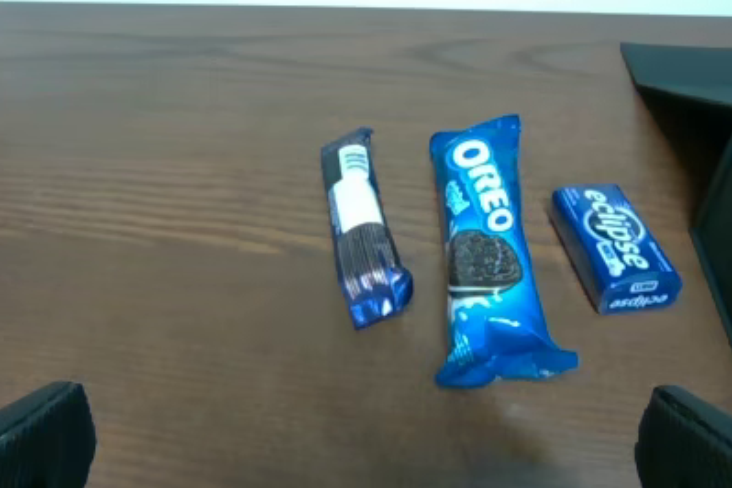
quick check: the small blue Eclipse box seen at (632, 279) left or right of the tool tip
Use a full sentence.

In this image, the small blue Eclipse box seen at (632, 279) sits on the gripper's right.

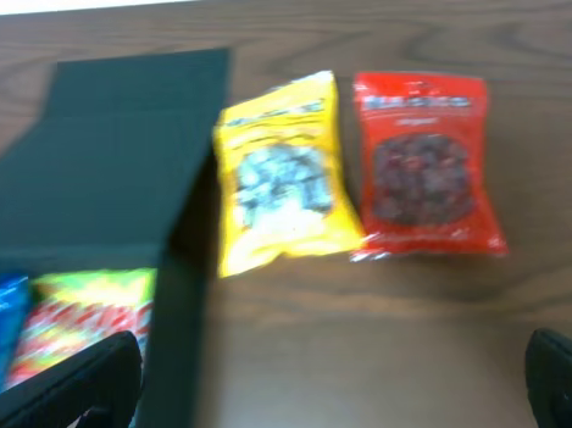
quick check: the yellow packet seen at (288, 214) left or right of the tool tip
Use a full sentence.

In this image, the yellow packet seen at (288, 214) sits on the gripper's left.

